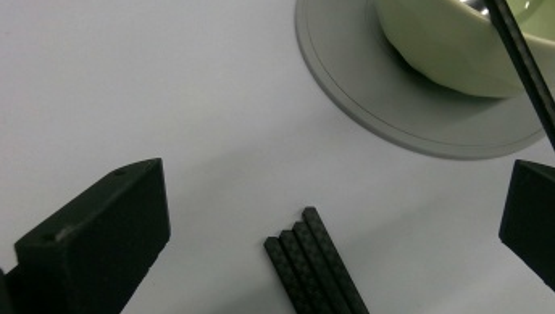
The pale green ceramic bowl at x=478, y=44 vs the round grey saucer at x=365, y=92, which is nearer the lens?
Pretty sure it's the pale green ceramic bowl.

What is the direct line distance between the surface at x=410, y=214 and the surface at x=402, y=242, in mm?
Around 13 mm, point to point.

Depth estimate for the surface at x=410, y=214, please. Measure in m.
I'd estimate 0.151 m.

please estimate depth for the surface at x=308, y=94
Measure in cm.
About 17.2 cm.

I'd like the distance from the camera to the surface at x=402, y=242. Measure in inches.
5.8 in or so.

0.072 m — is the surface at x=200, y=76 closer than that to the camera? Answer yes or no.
no

